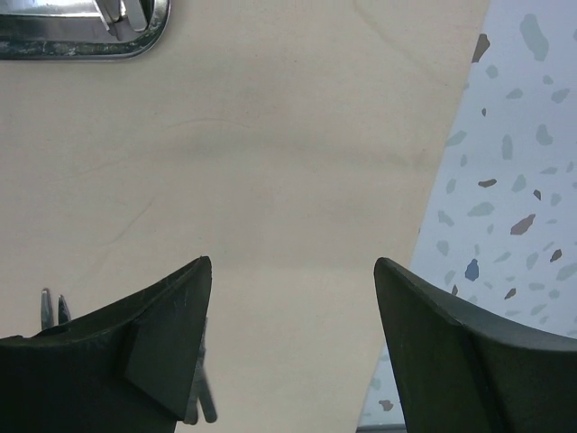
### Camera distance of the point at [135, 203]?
Estimated at 0.244 m.

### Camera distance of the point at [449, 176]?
Estimated at 0.259 m.

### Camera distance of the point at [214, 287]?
Estimated at 0.278 m.

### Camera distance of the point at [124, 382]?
Estimated at 0.074 m.

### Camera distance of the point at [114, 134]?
Estimated at 0.224 m.

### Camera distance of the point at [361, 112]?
Estimated at 0.233 m.

